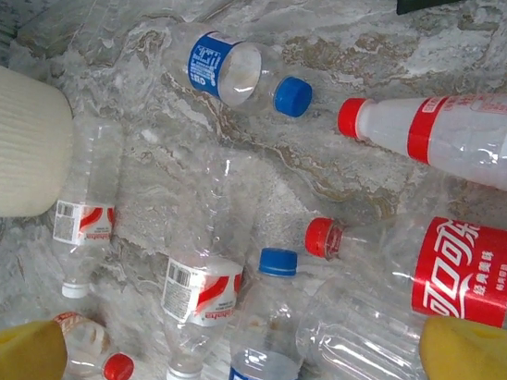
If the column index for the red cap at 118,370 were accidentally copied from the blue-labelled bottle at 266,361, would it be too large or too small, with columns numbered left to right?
Too large.
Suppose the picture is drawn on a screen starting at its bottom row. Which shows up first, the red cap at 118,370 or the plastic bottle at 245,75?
The red cap.
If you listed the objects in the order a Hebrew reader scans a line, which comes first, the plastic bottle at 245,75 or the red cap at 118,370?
The plastic bottle.
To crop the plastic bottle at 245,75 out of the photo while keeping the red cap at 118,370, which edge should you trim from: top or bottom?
Top.
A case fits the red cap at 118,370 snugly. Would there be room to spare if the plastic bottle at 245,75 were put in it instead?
No.
